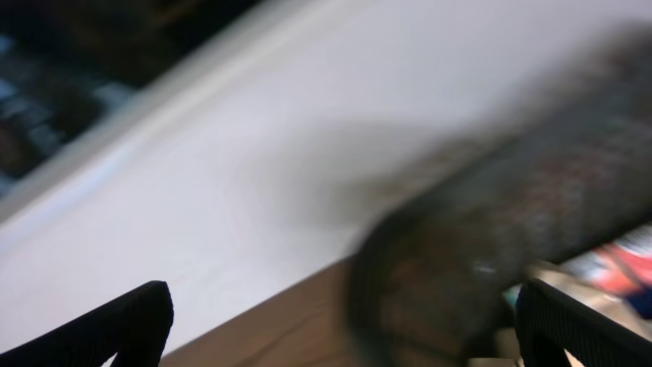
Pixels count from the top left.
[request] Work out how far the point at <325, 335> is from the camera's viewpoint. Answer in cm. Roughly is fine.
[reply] ~50 cm.
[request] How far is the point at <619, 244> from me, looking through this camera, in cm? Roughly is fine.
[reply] ~32 cm.
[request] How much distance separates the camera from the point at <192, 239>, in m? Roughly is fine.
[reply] ~0.42 m.
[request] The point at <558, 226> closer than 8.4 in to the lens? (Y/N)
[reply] N.
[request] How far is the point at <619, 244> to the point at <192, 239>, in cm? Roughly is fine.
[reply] ~47 cm.
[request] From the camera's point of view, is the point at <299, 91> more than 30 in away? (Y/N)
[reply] N.
